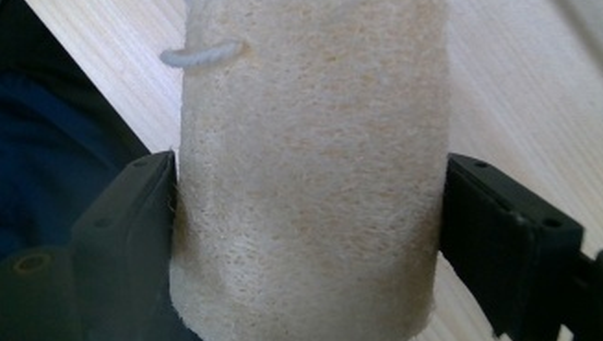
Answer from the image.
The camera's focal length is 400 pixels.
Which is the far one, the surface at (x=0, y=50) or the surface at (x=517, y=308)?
the surface at (x=0, y=50)

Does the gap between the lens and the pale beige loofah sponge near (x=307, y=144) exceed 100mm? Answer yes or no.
no

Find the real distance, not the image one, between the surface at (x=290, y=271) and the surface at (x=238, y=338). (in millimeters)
18mm

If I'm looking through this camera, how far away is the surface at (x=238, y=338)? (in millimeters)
79mm

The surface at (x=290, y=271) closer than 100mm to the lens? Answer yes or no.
yes

